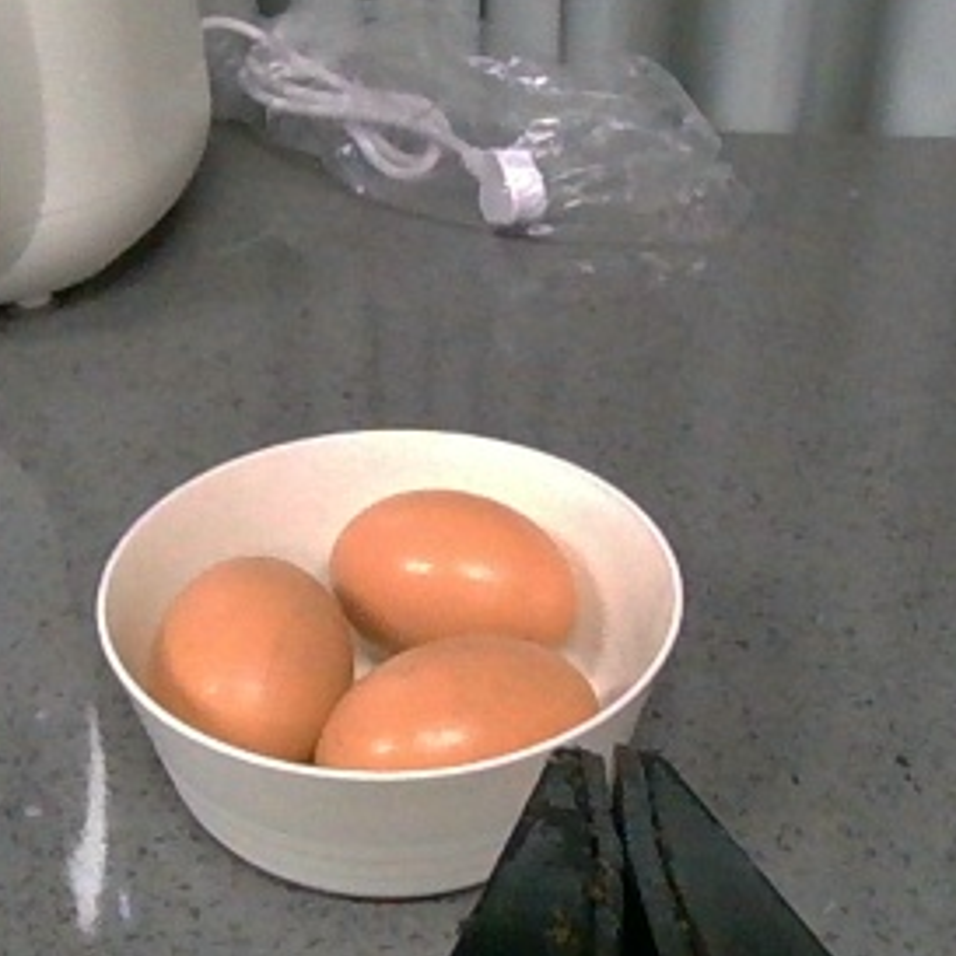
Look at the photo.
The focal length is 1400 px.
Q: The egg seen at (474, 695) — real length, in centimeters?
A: 4.9 cm
